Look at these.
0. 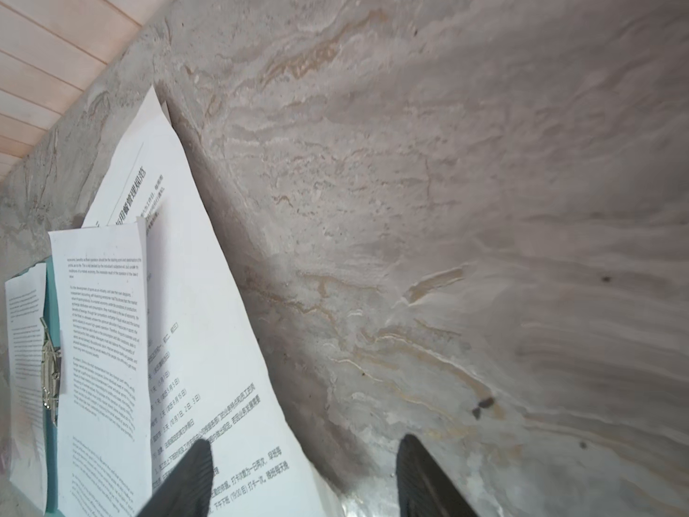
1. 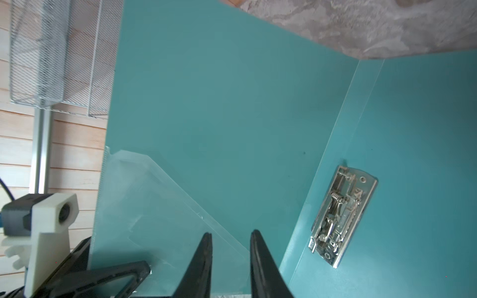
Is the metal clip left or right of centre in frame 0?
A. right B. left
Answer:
B
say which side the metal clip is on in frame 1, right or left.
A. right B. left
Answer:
A
